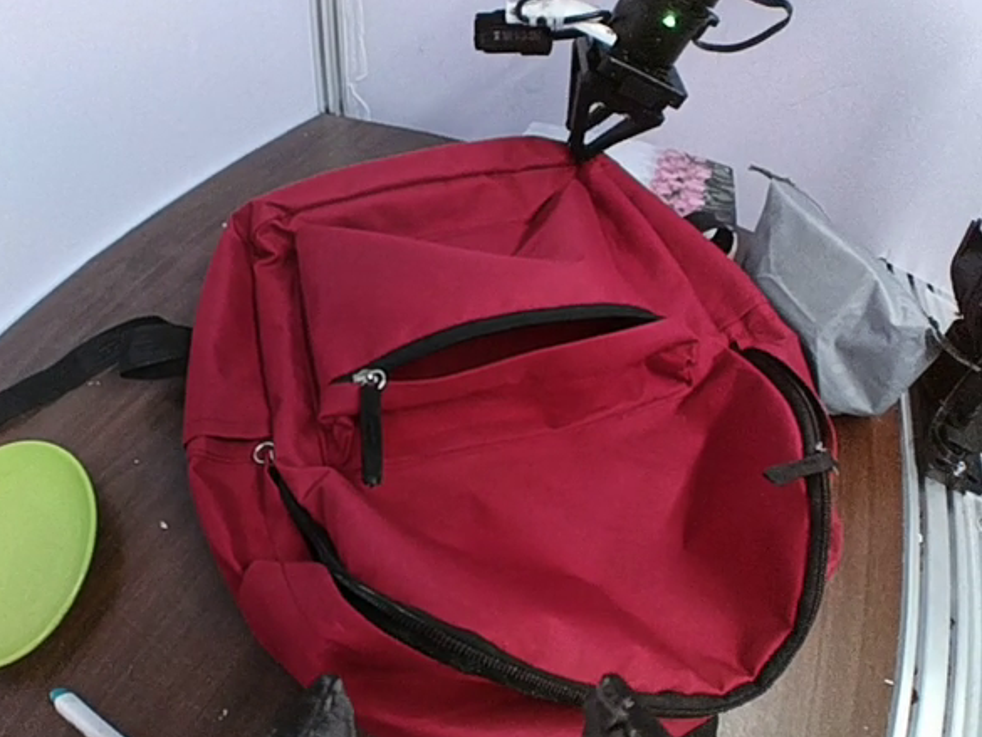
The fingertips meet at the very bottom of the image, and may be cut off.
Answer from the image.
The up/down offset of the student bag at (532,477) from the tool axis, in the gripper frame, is 6.7 cm down.
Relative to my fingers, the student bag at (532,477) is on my right.
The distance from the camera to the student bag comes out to 29.4 cm.
